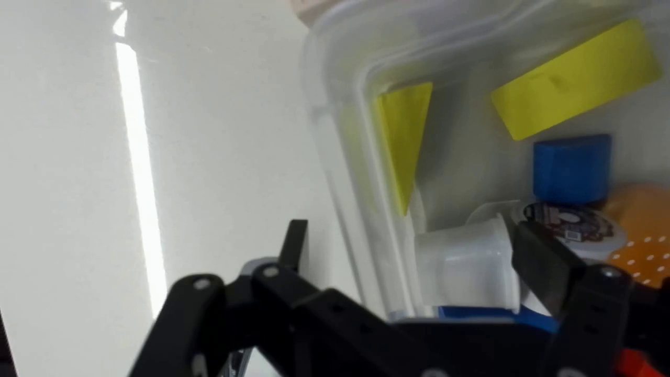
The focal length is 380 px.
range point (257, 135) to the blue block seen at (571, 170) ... 16.6cm
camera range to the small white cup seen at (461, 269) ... 19.4cm
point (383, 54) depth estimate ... 20.0cm
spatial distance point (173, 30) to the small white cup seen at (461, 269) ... 19.4cm
